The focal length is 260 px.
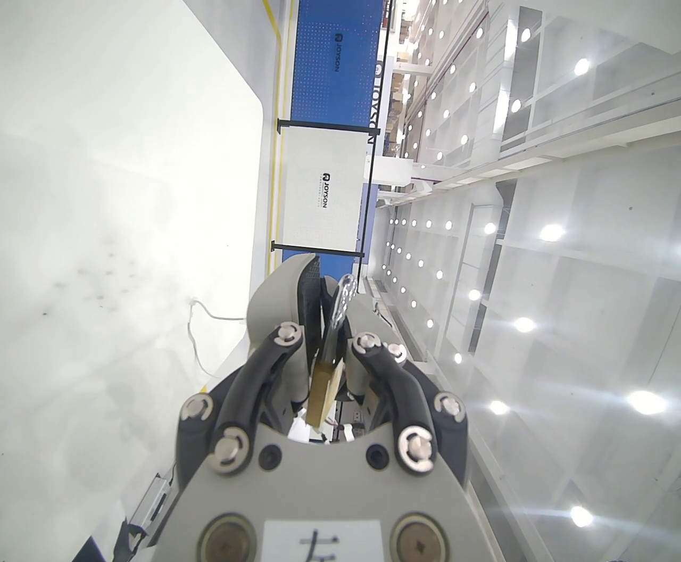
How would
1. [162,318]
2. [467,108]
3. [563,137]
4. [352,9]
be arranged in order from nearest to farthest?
[162,318]
[352,9]
[563,137]
[467,108]

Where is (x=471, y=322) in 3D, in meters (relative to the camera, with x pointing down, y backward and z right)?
(1.106, -6.728, 3.755)

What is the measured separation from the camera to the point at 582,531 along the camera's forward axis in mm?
3627

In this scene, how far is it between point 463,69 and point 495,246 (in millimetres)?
5123

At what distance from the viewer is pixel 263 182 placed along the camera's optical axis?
104.91 inches

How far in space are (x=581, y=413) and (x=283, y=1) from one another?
6.96 metres

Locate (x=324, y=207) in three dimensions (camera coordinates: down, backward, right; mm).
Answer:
(-843, -2943, -72)

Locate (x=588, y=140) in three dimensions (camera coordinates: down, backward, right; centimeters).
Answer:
(-236.5, -390.9, 433.7)

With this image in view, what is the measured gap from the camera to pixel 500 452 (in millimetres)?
5454

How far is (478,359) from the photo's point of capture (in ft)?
20.41

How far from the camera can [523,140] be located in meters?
5.37

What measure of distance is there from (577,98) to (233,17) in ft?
19.08

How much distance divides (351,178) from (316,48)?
134.1 cm

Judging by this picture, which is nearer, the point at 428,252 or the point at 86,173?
the point at 86,173

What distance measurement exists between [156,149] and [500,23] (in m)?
8.97

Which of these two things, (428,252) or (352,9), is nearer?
(352,9)

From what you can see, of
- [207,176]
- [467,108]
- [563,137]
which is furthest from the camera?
[467,108]

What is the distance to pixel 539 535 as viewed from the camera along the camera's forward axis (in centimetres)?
435.0

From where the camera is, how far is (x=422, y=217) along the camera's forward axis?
8.79m

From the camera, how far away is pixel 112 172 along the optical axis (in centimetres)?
22.6

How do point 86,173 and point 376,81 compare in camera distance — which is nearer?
point 86,173

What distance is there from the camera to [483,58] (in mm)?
6143

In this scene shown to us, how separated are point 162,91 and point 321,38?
10.389 feet
